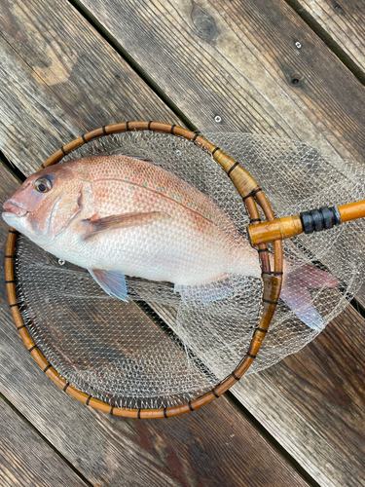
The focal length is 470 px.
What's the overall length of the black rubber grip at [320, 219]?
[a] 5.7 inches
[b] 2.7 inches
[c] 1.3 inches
[c] 1.3 inches
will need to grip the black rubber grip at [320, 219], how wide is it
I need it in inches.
0.7 inches
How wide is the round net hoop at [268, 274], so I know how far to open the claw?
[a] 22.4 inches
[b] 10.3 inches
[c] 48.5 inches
[b] 10.3 inches
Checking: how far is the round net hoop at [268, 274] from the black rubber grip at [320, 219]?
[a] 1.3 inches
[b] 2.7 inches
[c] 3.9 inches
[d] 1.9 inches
[b] 2.7 inches
